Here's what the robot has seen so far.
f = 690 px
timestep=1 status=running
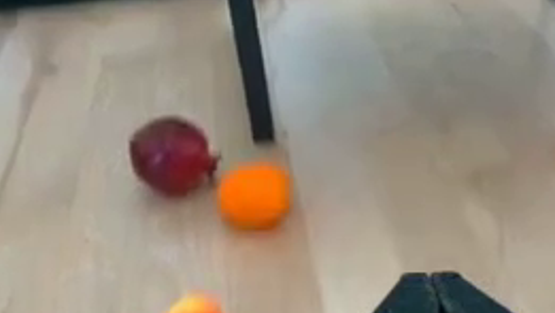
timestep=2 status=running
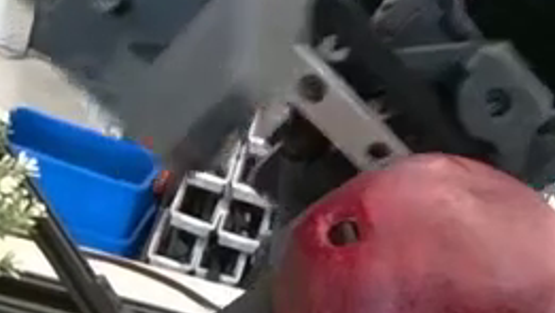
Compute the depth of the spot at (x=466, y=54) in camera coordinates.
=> 6.3 inches
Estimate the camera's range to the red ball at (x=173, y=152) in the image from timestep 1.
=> 16.8 inches
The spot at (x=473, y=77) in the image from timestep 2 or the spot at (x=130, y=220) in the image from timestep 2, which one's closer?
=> the spot at (x=473, y=77) in the image from timestep 2
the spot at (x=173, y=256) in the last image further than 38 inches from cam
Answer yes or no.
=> yes
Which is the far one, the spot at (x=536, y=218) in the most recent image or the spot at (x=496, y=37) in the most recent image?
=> the spot at (x=496, y=37) in the most recent image
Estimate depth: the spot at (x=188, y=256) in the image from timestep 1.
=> 15.6 inches
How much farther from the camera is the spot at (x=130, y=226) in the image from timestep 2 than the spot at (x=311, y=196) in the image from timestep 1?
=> 70.0 inches
